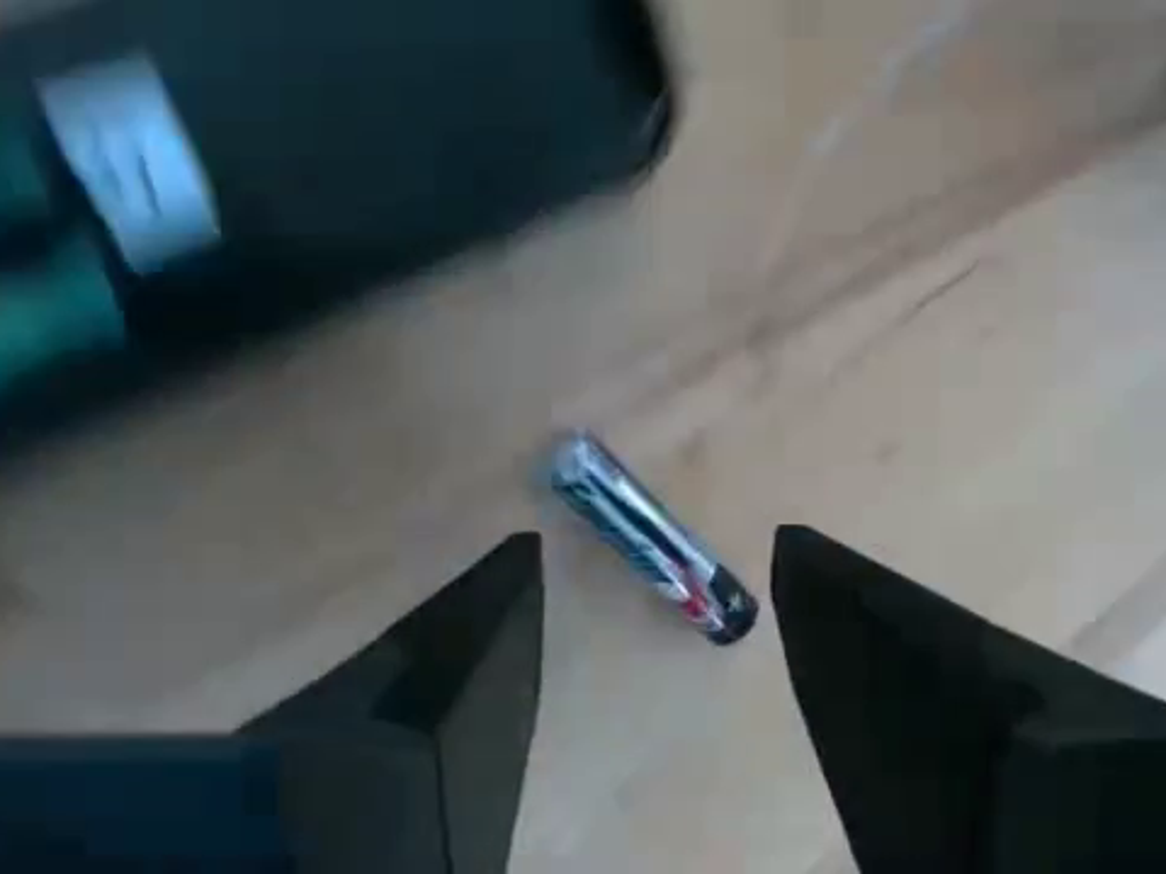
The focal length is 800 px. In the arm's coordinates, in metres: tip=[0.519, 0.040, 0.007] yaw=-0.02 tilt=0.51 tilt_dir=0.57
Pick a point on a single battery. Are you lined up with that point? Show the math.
Single battery: at (649, 571)
Where the gripper would land: (645, 564)
Gap right in the image ≈ 0.001 m
Gap up in the image ≈ -0.002 m
Image right, in the arm's axes = (cos(yaw), sin(yaw)) = (cos(-0.02), sin(-0.02)) = (1.000, -0.020)
Image up, in the arm's axes = (-sin(yaw), cos(yaw)) = (0.020, 1.000)
Move = gap right × image right + gap up × image up = 0.001 × (1.000, -0.020) + (-0.002) × (0.020, 1.000) = (0.001, -0.002) m
New position = tip + move = (0.519, 0.040) + (0.001, -0.002) = (0.520, 0.038) m
Distance to move = √(0.001² + (-0.002)²) = 0.002 m
Lined up (within 0.02 m)? 0.002 < 0.02, so yes
